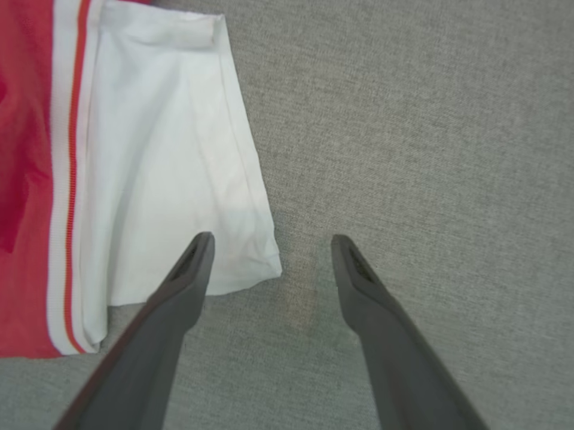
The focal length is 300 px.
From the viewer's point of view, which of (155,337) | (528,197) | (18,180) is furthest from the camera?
(528,197)

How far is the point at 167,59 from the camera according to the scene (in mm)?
127

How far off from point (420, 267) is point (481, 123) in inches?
2.98

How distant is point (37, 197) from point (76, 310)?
5.3 centimetres

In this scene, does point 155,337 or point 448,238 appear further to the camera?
point 448,238

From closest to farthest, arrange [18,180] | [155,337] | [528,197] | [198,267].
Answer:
[155,337], [198,267], [18,180], [528,197]

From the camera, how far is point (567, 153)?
152mm

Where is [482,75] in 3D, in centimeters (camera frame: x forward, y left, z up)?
(14.9, -9.6, 6.9)

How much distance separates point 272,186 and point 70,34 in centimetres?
10.3

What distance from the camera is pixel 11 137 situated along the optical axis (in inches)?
4.07

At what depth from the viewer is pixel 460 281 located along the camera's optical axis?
143mm

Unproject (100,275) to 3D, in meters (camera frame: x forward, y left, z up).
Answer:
(0.119, 0.081, -0.026)

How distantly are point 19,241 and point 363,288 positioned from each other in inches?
5.82

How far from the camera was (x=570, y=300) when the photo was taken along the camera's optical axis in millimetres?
149

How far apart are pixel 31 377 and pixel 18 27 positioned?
15.6 centimetres

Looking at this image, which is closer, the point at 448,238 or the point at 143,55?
the point at 143,55

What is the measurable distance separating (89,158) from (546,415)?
0.814 ft

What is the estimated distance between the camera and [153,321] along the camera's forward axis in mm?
66

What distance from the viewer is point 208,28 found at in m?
0.128

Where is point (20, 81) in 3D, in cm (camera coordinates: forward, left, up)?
(10.0, 10.2, 5.1)

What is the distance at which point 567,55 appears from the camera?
0.510 ft

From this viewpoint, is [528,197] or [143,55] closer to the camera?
[143,55]

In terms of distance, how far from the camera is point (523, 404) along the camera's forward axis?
0.147 m
